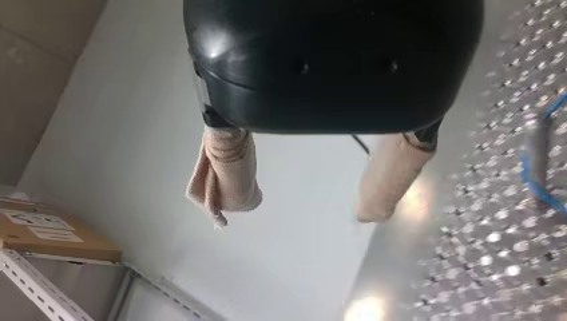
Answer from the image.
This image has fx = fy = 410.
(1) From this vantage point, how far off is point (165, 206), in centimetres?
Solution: It's about 147.7 centimetres away.
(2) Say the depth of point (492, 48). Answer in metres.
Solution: I'd say 0.367 metres.
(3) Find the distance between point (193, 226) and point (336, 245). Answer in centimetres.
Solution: Roughly 52.7 centimetres.
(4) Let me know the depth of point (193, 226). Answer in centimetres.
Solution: The depth is 139.7 centimetres.
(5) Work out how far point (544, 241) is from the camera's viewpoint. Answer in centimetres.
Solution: Roughly 30.3 centimetres.
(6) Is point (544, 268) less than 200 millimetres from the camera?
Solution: Nope
